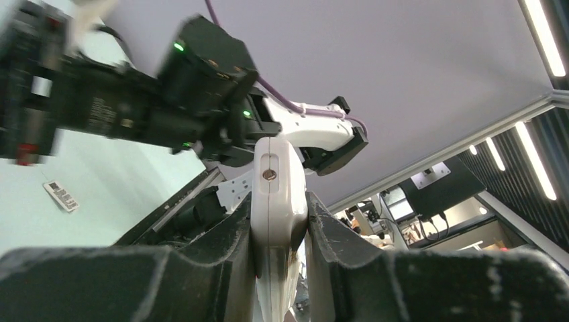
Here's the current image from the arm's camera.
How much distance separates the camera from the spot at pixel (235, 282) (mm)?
68 millimeters
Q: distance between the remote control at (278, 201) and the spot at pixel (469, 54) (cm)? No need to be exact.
85 centimeters
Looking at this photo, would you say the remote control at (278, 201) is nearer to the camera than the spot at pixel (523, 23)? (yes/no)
yes
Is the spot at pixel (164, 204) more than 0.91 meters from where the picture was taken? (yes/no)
no
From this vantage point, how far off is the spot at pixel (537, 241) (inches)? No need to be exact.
151 inches
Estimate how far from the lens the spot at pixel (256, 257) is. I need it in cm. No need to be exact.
10 centimeters
